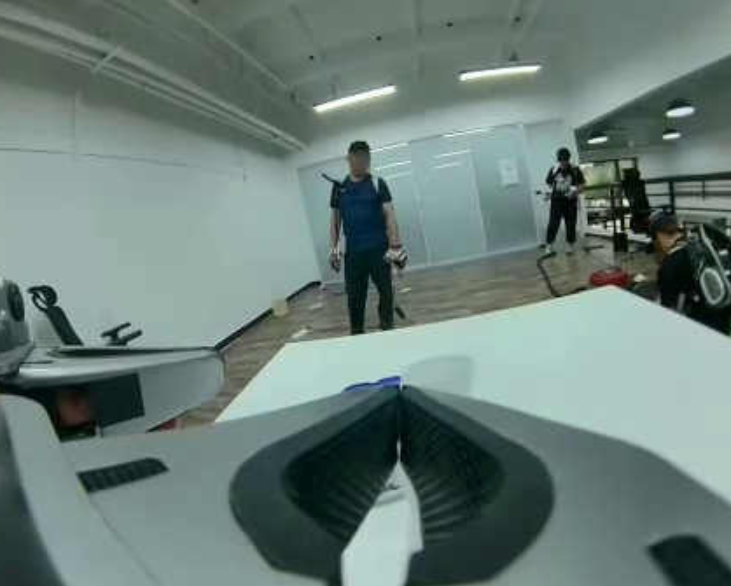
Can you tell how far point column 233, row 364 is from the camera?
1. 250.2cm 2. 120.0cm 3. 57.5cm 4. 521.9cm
1.
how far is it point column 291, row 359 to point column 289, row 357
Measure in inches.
0.4in
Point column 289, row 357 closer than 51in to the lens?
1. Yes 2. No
1.
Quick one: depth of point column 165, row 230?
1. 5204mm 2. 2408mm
2.
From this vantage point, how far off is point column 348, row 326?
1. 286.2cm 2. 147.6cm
1.
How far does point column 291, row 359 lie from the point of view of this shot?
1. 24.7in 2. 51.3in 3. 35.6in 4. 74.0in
1.
